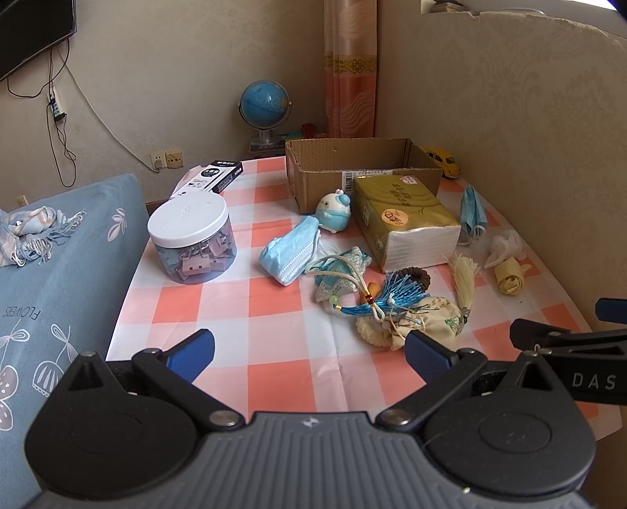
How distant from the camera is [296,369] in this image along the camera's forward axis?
0.242 m

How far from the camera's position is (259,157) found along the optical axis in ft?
3.737

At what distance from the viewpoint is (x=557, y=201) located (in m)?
0.301

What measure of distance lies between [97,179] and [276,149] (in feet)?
3.334

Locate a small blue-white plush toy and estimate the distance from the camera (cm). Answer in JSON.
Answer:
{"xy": [333, 211], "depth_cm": 36.1}

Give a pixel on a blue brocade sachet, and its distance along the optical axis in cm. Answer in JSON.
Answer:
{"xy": [341, 269], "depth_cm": 29.1}

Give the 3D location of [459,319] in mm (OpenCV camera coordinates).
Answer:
(135, 51, 236)

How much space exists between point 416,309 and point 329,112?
38.47 inches

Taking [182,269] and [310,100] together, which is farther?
[310,100]

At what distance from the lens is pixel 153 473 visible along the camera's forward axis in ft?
0.125

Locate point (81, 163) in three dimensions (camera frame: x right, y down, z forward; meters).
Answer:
(-1.220, -0.535, 1.140)

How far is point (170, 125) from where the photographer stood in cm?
116.8

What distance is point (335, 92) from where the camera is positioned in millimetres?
888

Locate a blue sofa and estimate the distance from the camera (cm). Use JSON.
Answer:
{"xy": [58, 274], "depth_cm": 46.7}

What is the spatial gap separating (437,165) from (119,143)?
144.0 centimetres

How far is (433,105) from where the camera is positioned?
581 mm

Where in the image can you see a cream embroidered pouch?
(415,322)

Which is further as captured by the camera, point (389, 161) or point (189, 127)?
point (189, 127)

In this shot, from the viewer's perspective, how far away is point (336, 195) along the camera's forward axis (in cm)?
36.5

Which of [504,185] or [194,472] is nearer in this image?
[194,472]

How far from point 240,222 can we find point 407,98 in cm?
61.2

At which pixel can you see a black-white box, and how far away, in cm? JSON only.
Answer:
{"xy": [209, 180], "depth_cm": 48.5}
